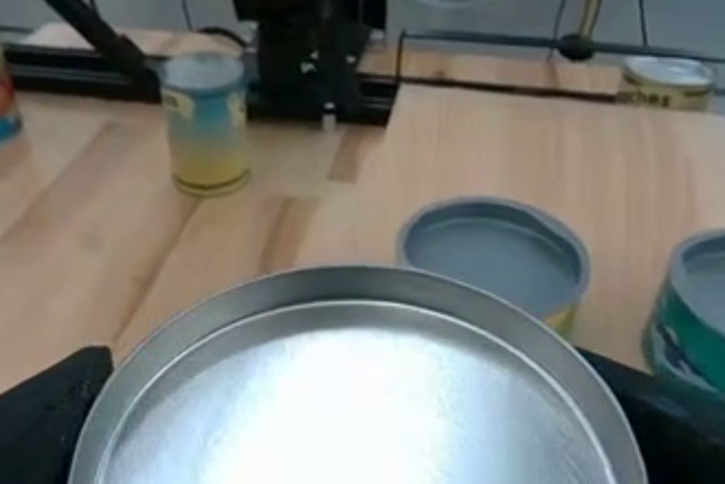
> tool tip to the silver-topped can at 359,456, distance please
1.9 centimeters
